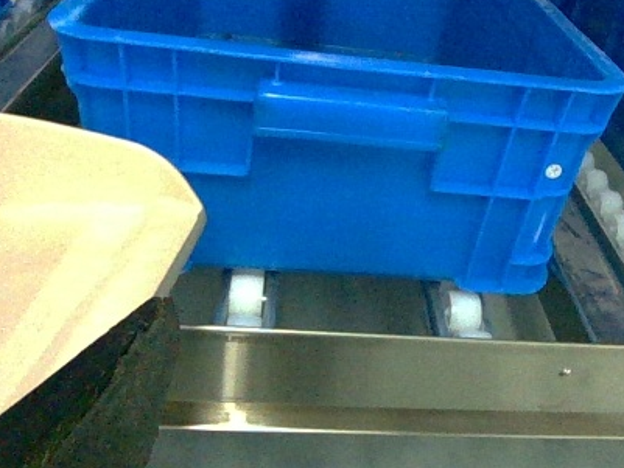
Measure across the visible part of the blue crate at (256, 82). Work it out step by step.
Real size ≈ 30.0 cm
Endpoints: (64, 64), (608, 115)
Size in pixels = √((608 − 64)² + (115 − 64)²) = 546 px
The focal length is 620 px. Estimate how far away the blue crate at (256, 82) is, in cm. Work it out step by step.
Depth = focal length × real size ÷ size in pixels = 620 × 30.0 ÷ 546 = 34.1 cm
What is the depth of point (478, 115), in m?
0.350
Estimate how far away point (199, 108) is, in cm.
33.9
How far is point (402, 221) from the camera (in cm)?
39.3
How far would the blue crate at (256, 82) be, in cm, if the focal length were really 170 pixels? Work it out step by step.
Depth = focal length × real size ÷ size in pixels = 170 × 30.0 ÷ 546 = 9.3 cm
